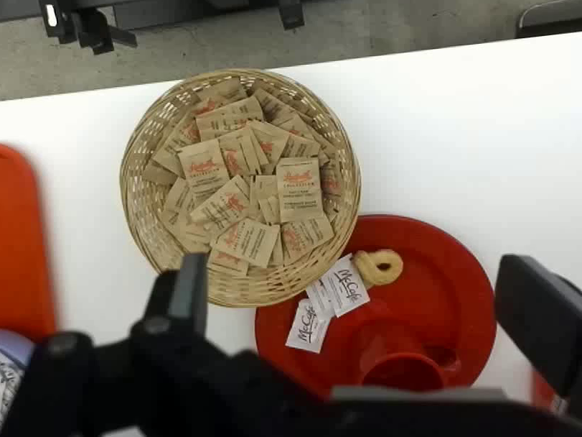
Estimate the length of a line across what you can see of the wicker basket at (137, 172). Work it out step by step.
Physical size ≈ 23.6 cm
Opposite edges: (137, 125), (346, 245)
Size in pixels = √((346 - 137)² + (245 - 125)²) = 241 px
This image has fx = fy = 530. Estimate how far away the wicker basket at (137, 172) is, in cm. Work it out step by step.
Depth = focal length × physical size / size in pixels = 530 × 23.6 / 241 = 51.9 cm
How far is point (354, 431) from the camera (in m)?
0.078
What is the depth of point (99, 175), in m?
0.598
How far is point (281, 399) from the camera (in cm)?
8.8
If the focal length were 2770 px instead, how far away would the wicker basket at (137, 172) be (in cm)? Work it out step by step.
Depth = focal length × physical size / size in pixels = 2770 × 23.6 / 241 = 271.3 cm
